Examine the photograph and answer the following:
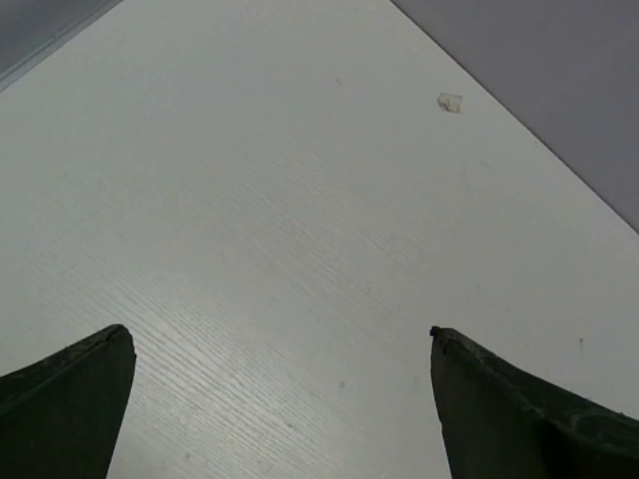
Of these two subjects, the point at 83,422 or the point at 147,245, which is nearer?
the point at 83,422

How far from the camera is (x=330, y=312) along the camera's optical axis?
0.415m

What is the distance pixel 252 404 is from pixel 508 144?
0.373m

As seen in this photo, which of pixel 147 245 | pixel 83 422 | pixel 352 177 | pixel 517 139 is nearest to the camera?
pixel 83 422

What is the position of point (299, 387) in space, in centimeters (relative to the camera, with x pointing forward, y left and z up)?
(38.4, 1.5, -10.8)

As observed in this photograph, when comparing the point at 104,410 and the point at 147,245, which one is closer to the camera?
the point at 104,410

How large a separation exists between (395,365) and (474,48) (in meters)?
0.329

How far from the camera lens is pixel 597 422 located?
81mm

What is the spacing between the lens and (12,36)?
15.68 inches

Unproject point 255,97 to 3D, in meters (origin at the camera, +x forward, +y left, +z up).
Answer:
(0.454, 0.054, 0.118)

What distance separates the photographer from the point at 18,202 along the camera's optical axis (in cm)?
35.0

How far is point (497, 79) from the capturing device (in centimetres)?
55.9

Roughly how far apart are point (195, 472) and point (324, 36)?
0.391 m

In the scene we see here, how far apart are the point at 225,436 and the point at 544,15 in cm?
44.6

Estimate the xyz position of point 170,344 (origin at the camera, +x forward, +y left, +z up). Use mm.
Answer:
(357, 101, -72)

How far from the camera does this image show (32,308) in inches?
13.02

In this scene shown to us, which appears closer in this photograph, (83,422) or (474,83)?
(83,422)

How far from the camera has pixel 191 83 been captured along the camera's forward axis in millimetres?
434

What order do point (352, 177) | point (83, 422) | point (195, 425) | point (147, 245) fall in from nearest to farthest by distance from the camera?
point (83, 422) → point (195, 425) → point (147, 245) → point (352, 177)

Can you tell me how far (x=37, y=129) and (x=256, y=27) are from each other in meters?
0.209

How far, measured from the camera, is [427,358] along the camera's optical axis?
0.435 m

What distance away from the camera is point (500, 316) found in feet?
1.578

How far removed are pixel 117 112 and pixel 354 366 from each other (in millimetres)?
262
